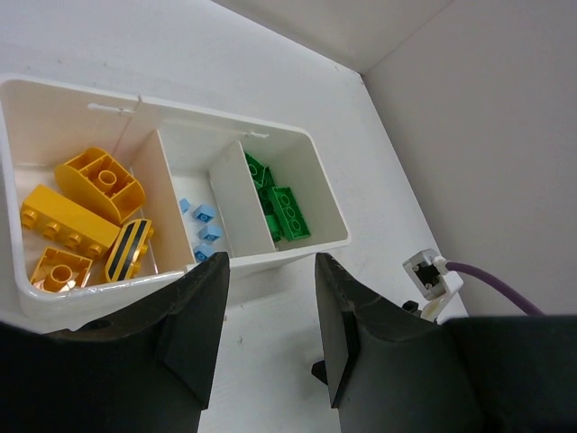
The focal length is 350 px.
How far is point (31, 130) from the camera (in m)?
0.25
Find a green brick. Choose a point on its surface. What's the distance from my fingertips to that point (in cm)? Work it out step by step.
Where the fingertips would meet: pixel (276, 260), depth: about 14.9 cm
Green brick: pixel (287, 211), depth: about 39.4 cm
Forward = object depth - fingertip depth = 39.4 - 14.9 = 24.5 cm
Right of the fingertips: about 0.2 cm
Down from the fingertips: about -2.7 cm
Distance = sqrt(forward^2 + right^2 + down^2) = sqrt(24.5^2 + 0.2^2 + (-2.7)^2) = 24.6 cm
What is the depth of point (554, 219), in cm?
64.7
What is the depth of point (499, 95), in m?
0.71
